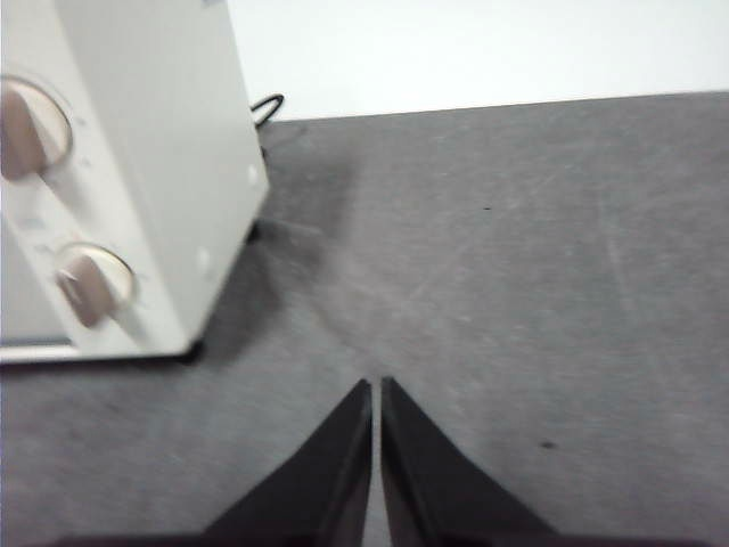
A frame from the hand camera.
displacement to the cream-white boxy toaster oven @ (134, 185), fingertip origin, gripper axes
A) right by 0.11 m, up by 0.03 m and forward by 0.12 m
B) left by 0.11 m, down by 0.03 m and forward by 0.12 m
C) left by 0.11 m, up by 0.03 m and forward by 0.12 m
D) right by 0.11 m, down by 0.03 m and forward by 0.12 m
-> C
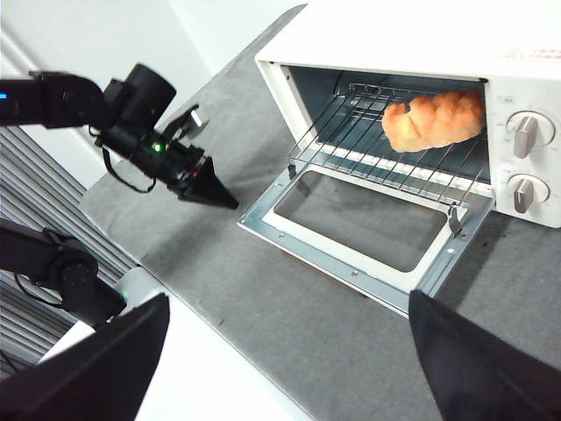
displacement to the small lumpy golden-orange bread @ (447, 118), fingertip origin, gripper axes
A) right by 0.17 m, up by 0.01 m and forward by 0.32 m
B) left by 0.17 m, up by 0.01 m and forward by 0.32 m
-> A
